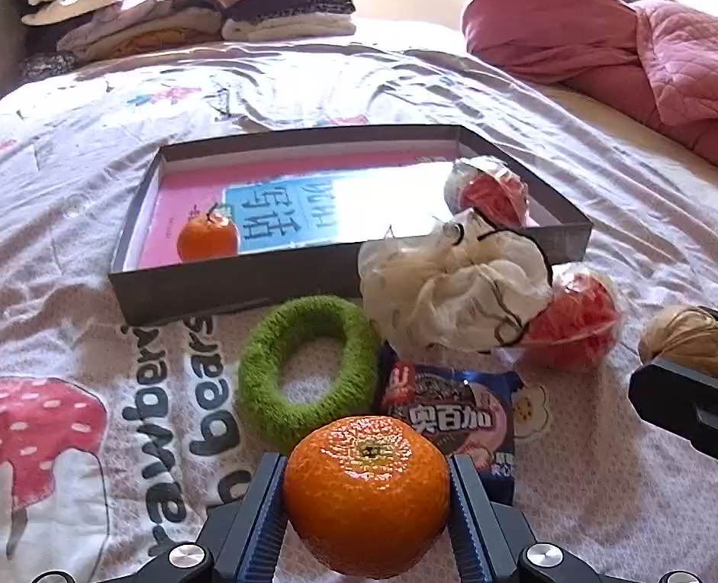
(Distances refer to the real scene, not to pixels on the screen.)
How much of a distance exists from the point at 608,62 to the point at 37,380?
1013mm

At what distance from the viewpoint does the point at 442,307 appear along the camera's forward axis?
0.18m

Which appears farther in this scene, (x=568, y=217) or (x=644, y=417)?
(x=568, y=217)

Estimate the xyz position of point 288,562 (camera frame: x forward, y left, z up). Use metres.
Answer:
(0.148, 0.026, -0.096)

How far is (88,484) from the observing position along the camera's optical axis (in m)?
0.16

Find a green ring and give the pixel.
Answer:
(301,367)

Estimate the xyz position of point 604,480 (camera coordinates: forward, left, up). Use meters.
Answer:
(0.175, -0.108, -0.081)

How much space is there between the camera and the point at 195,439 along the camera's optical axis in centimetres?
18.2

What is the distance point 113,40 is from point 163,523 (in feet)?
4.50

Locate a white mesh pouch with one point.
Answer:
(455, 290)

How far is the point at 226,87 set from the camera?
2.120 ft

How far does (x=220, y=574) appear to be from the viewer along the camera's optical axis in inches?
2.72

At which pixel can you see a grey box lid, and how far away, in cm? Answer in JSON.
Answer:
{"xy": [226, 283], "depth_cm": 24.6}

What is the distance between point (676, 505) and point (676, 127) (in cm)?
77.4

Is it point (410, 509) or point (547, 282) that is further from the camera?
point (547, 282)

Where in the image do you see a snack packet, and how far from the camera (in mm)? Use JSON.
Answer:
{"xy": [455, 417], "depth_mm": 174}

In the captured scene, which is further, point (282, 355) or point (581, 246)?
point (581, 246)

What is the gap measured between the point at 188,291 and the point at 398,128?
29.7 centimetres

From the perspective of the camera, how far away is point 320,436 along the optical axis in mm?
108

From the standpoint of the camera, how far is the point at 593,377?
0.22 m

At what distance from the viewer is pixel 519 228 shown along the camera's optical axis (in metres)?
0.29
